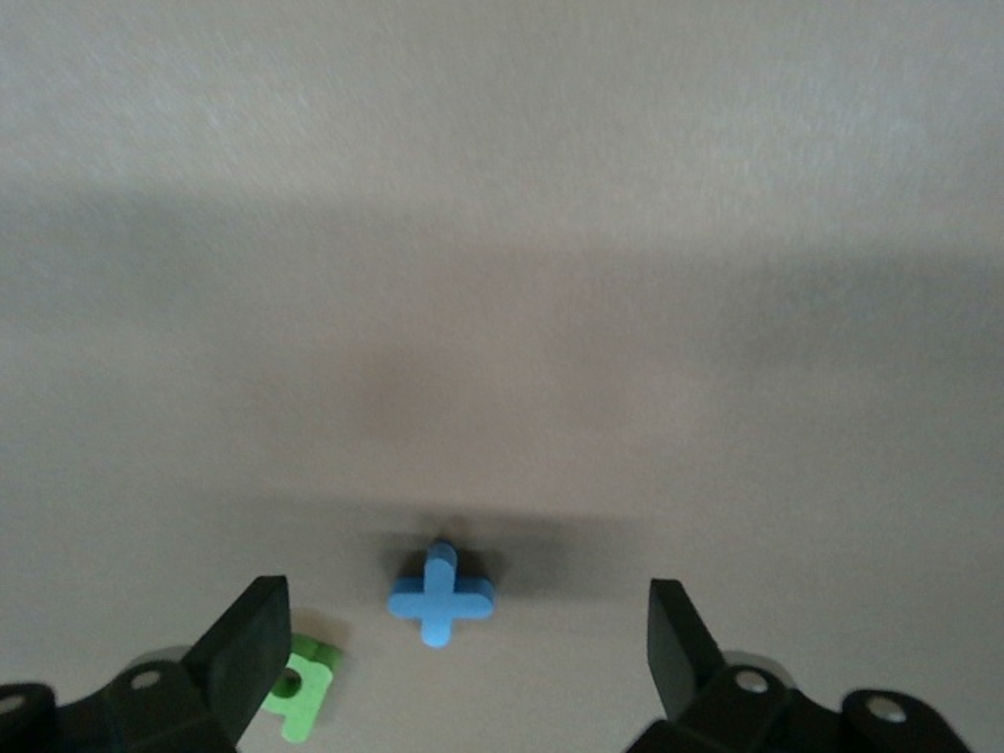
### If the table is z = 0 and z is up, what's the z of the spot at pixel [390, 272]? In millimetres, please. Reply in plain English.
It's 0 millimetres up.

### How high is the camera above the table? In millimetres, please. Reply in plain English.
It's 153 millimetres up.

